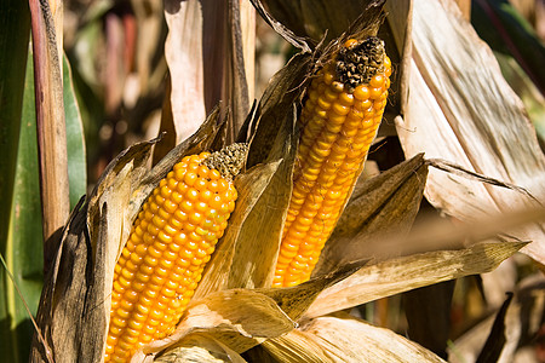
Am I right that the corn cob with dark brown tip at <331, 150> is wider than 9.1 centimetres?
no
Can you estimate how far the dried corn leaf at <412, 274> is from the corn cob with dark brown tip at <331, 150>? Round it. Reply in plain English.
Close to 11 centimetres.
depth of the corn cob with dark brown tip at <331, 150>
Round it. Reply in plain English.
Maybe 48 centimetres.
